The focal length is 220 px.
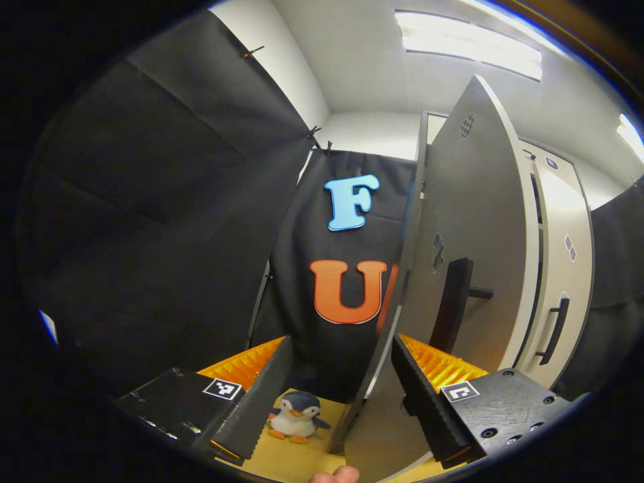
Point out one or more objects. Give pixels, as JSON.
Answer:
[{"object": "shoe cabinet", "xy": [559, 255]}, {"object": "handle", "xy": [451, 305]}, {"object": "toy penguin", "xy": [297, 416]}]

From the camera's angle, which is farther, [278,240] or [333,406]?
[278,240]

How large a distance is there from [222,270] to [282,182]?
52.9 cm

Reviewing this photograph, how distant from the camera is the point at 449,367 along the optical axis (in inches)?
3.15

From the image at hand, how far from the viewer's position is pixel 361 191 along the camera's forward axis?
964 millimetres

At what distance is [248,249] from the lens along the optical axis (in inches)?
32.05

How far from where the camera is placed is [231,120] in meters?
0.570

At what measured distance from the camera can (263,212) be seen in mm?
872

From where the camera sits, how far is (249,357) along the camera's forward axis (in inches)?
4.17

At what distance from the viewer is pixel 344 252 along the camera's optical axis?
87.2 cm

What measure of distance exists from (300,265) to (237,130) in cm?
64.7

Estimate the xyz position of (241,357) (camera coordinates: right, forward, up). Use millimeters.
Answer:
(-50, 103, -77)

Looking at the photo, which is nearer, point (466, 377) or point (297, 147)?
point (466, 377)

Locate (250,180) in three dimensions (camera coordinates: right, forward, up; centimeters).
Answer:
(-27.8, 75.8, 26.2)

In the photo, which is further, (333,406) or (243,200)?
(243,200)

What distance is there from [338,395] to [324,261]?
64.6 cm

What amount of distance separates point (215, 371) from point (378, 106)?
239.6cm

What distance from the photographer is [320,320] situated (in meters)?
0.798
